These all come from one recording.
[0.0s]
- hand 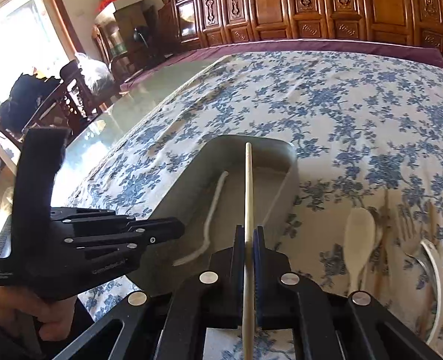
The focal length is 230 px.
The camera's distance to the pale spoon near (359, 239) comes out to 18.6 cm.
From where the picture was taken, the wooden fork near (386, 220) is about 19.3 cm away.
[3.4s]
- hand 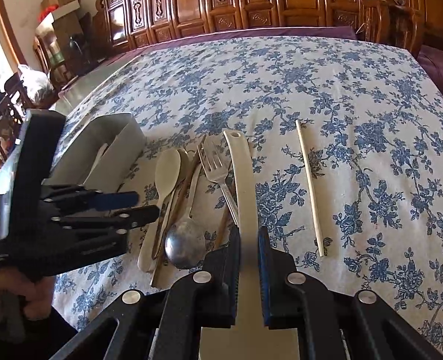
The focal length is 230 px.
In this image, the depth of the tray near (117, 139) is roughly 29.2 cm.
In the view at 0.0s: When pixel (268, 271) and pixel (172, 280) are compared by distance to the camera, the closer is pixel (268, 271).
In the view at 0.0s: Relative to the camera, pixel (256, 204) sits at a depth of 26.7 cm.
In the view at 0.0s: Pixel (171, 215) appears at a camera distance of 26.0 cm.
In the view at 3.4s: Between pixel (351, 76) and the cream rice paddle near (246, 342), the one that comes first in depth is the cream rice paddle near (246, 342).
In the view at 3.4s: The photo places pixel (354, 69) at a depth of 37.5 cm.
